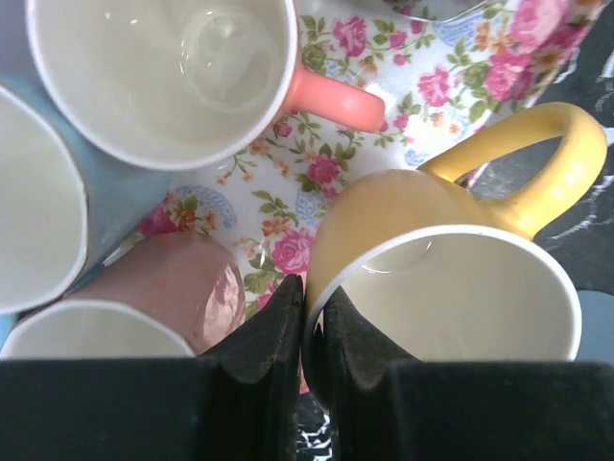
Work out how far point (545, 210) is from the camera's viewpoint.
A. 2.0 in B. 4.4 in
B. 4.4 in
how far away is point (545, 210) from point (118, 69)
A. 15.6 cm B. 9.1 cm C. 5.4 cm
A. 15.6 cm
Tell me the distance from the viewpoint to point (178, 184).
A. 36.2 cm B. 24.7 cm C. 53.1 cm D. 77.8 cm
B. 24.7 cm
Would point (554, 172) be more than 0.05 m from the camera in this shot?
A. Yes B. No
A. Yes
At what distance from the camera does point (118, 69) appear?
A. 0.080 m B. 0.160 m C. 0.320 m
B. 0.160 m
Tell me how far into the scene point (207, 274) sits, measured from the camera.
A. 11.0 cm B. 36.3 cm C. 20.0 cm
C. 20.0 cm
